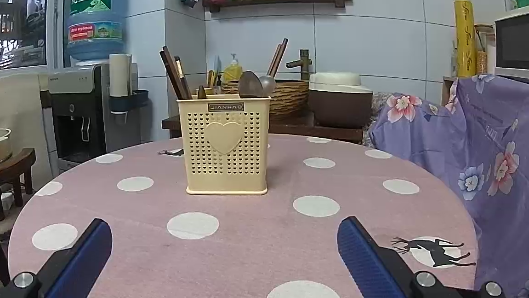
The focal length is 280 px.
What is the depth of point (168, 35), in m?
1.167
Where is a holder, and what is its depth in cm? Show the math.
Position in the image: (226, 146)
Edges: (183, 144), (267, 144)
Size in pixels = 267 − 183 = 84 px
Physical size ≈ 12.9 cm
Depth = focal length × physical size ÷ size in pixels = 280 × 12.9 ÷ 84 = 43.0 cm
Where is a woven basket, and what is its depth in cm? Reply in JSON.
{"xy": [284, 96], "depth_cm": 102.3}
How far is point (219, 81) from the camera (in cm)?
138.5
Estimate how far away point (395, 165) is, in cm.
53.6
